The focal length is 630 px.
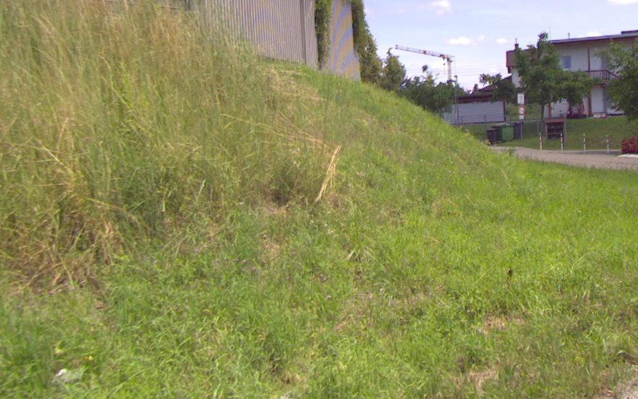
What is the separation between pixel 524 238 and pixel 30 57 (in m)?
5.46

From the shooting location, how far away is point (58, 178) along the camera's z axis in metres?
4.47

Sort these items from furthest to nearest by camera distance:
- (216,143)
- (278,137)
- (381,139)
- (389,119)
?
(389,119) → (381,139) → (278,137) → (216,143)

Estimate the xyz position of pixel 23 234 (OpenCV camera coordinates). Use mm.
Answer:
(-1932, 215, 4248)

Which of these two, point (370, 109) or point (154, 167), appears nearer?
point (154, 167)

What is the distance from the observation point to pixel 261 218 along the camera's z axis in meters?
5.76

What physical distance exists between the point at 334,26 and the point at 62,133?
1391 cm

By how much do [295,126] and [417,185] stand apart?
1706 millimetres

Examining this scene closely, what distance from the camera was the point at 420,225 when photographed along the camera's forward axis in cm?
687

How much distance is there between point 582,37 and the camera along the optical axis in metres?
52.6

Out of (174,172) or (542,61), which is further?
(542,61)

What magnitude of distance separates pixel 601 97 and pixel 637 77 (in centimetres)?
2186

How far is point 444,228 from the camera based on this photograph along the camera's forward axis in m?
6.96

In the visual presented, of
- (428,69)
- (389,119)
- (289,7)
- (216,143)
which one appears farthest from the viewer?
(428,69)

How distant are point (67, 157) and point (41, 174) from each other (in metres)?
0.21

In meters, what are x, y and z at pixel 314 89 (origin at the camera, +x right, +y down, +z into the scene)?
(-0.07, -1.74, 10.27)

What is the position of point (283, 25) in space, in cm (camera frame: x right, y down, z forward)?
(-82, -386, 1431)

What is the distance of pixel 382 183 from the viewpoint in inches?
296

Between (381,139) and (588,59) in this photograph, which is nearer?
(381,139)

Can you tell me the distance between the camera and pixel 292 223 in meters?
5.84

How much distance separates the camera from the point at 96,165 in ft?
15.2

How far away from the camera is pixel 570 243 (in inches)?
295

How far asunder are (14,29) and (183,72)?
1767 mm
